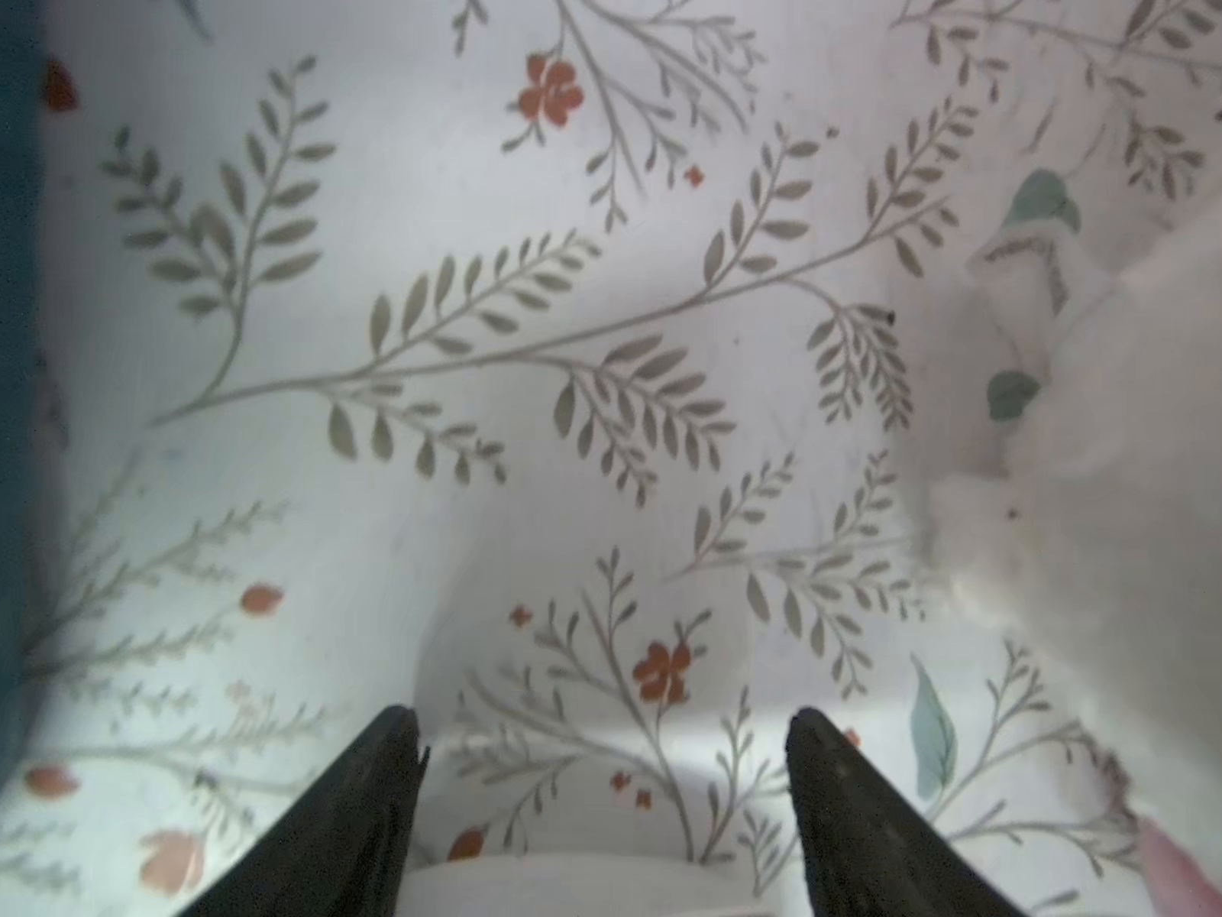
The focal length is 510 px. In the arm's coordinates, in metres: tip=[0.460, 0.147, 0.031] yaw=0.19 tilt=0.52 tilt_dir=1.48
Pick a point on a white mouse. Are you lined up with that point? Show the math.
White mouse: at (590, 886)
Going straight down, the gripper lands at: (595, 709)
Error right in the image ≈ 0.000 m
Error up in the image ≈ -0.037 m
Image right, in the arm's axes = (cos(yaw), sin(yaw)) = (cos(0.19), sin(0.19)) = (0.982, 0.189)
Image up, in the arm's axes = (-sin(yaw), cos(yaw)) = (-0.189, 0.982)
Move = error right × image right + error up × image up = 0.000 × (0.982, 0.189) + (-0.037) × (-0.189, 0.982) = (0.007, -0.036) m
Goal = tip + move = (0.460, 0.147) + (0.007, -0.036) = (0.467, 0.111) m
Distance to move = √(0.007² + (-0.036)²) = 0.037 m
Lined up (within 0.02 m)? 0.037 ≥ 0.02, so no
